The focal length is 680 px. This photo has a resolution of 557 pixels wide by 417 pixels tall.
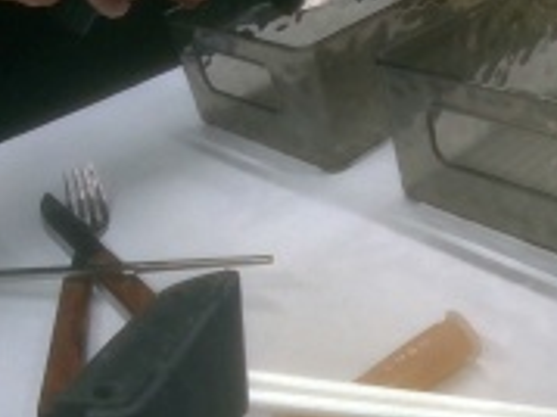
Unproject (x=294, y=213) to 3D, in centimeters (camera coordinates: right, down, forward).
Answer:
(1.0, 0.3, 37.5)

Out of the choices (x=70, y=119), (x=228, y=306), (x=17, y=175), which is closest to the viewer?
(x=228, y=306)

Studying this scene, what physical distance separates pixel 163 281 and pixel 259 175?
9.9cm

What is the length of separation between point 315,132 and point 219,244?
0.084m

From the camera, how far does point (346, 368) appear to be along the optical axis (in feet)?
0.863

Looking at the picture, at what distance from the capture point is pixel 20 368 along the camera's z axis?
0.322 meters

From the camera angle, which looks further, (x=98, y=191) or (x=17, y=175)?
(x=17, y=175)

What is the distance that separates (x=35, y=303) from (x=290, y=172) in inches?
6.08

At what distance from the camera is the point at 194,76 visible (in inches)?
18.75

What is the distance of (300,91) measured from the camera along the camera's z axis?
0.382 metres

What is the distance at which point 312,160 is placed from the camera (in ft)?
1.345

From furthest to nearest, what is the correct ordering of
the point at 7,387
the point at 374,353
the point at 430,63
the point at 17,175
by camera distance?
the point at 17,175, the point at 430,63, the point at 7,387, the point at 374,353

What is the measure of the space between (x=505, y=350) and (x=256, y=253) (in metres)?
0.145

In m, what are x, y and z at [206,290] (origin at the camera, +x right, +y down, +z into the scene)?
(-0.009, 0.011, 0.092)

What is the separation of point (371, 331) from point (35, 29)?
1142 millimetres

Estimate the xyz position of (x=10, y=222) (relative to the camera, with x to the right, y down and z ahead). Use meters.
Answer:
(-0.160, 0.010, 0.449)

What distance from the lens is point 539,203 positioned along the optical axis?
277 mm

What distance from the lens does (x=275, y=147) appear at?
0.439 metres

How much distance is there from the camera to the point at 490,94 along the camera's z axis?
26.8 cm

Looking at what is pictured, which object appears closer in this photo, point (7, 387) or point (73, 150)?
point (7, 387)

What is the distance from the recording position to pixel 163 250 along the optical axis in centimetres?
37.7

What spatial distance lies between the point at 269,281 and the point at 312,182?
0.090m

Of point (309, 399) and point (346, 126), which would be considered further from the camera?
point (346, 126)
